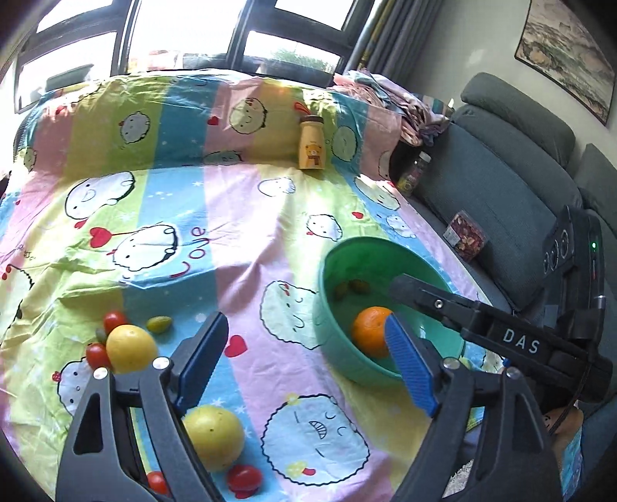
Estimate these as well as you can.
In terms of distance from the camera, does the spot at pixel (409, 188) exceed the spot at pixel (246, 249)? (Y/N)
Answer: Y
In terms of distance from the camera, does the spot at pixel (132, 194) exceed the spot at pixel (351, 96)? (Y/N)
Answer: N
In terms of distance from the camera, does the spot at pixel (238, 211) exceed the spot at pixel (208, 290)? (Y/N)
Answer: Y
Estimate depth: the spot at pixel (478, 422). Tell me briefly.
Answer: That's 22.4 cm.
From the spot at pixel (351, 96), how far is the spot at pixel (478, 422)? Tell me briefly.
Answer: roughly 89.5 cm
